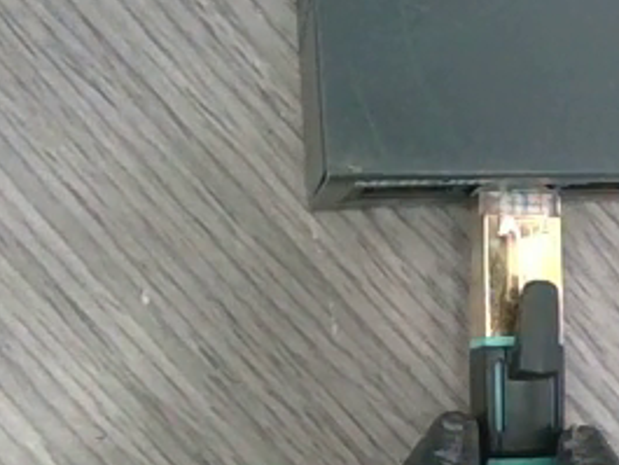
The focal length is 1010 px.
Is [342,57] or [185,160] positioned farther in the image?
[185,160]

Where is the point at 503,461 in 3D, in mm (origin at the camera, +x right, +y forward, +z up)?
(26, 132, -31)

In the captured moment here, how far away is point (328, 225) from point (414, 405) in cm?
2.9

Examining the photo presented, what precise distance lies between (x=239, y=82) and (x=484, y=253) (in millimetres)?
44

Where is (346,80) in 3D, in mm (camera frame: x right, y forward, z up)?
(5, 131, 19)

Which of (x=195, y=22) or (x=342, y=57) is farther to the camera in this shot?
(x=195, y=22)

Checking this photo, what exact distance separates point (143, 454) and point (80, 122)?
0.153 feet

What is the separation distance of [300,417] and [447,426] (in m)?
0.023

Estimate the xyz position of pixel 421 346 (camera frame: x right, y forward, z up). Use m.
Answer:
(0.017, 0.150, -0.017)

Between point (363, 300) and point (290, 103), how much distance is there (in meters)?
0.031

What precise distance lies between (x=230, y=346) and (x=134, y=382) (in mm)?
14

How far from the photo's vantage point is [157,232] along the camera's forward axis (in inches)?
5.91

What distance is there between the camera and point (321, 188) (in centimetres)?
13.6

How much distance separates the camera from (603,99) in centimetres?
13.5

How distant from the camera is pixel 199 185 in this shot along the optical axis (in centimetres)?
15.2

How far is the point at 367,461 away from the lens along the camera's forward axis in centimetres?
14.7

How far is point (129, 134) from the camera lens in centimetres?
15.2

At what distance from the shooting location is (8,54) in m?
0.152

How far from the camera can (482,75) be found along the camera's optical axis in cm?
13.4

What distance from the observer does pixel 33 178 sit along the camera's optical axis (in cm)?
15.0
